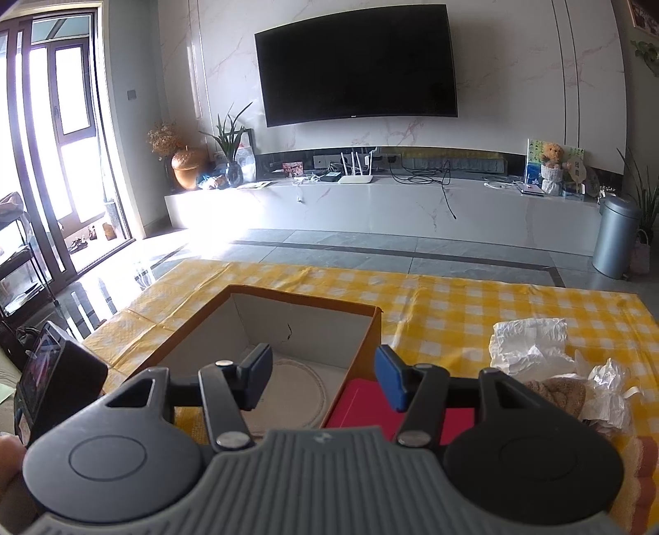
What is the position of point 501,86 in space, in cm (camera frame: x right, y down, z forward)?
(98.6, -106.3, 126.3)

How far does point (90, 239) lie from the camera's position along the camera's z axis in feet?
8.365

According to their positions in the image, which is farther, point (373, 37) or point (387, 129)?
point (387, 129)

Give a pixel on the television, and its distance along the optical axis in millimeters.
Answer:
(358, 66), 1435 millimeters

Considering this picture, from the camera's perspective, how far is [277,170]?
2.117 m

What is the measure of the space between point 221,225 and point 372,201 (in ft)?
3.748

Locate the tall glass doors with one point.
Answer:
(62, 173)

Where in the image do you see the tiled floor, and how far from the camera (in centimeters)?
(214, 247), 191.6 centimeters

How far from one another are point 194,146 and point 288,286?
223.0 cm

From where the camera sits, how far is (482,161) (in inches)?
61.52

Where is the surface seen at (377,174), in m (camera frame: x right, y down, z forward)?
(0.319, -0.622, 1.782)

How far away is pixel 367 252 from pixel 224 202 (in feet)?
3.699

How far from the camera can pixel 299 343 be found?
1.322 ft

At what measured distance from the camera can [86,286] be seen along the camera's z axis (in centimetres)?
172.3

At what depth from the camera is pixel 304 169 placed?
6.641ft

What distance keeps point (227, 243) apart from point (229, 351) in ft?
5.387

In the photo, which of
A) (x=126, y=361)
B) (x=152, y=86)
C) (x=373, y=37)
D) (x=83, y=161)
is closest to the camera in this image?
(x=126, y=361)

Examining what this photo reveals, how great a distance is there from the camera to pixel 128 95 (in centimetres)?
184.9

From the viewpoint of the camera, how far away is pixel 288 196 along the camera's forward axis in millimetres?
1875

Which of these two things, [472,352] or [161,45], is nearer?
[472,352]
